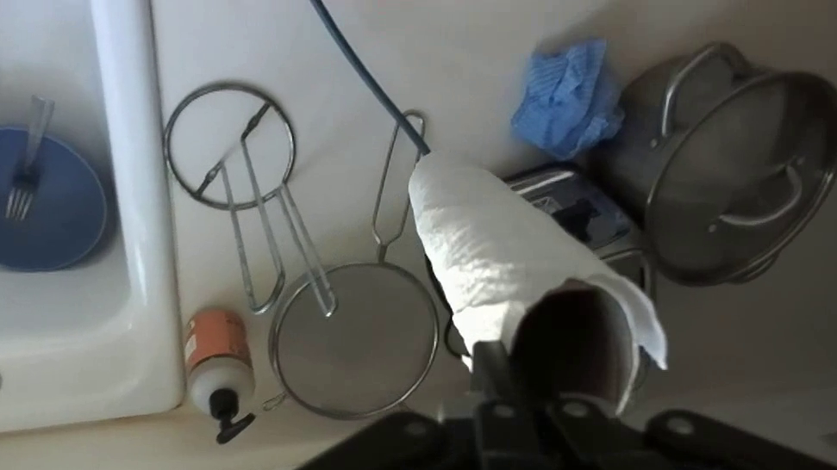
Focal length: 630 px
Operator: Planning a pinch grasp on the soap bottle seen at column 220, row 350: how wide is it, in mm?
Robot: About 64 mm
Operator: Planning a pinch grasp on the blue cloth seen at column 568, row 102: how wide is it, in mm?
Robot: About 112 mm
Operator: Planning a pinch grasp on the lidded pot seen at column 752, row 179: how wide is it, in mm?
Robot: About 246 mm
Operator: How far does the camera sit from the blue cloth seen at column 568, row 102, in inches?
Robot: About 25.4 in
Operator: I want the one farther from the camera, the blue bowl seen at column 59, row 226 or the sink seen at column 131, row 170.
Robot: The blue bowl
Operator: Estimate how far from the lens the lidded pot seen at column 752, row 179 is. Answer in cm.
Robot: About 66.8 cm
